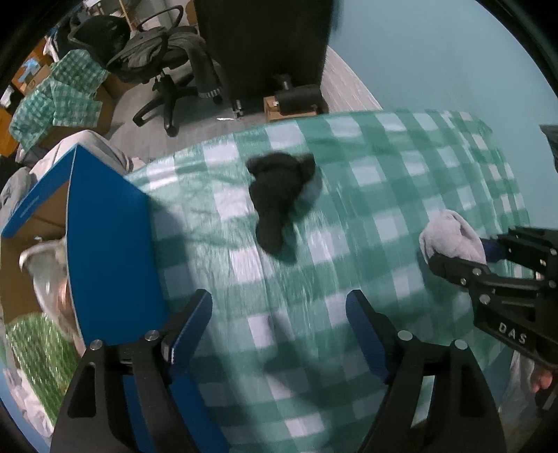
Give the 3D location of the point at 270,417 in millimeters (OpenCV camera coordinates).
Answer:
(-7, 190, 163)

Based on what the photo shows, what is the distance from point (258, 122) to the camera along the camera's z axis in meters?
1.09

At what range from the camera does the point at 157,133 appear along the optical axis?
3.620 ft

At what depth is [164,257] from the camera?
199mm

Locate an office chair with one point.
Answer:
[167, 70]

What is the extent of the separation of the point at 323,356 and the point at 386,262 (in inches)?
4.39

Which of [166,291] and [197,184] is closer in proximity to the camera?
[166,291]

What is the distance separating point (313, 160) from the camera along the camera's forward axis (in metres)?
0.19

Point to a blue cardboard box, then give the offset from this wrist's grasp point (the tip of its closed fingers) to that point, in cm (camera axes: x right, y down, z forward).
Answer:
[104,244], offset (-12.9, -2.8, -0.9)

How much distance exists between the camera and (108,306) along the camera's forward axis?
0.347 feet

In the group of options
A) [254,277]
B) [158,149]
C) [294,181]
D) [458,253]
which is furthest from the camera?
[158,149]

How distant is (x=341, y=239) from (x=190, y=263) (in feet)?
0.49

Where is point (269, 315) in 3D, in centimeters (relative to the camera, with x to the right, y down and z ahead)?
(-0.7, 7.4, 18.7)

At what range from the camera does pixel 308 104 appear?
931mm

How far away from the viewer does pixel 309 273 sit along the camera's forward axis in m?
0.19

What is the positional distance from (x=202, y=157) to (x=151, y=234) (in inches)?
4.04

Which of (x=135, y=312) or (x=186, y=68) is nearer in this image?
(x=135, y=312)

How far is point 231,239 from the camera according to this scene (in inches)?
7.95

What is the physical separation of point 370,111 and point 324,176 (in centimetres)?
13.1
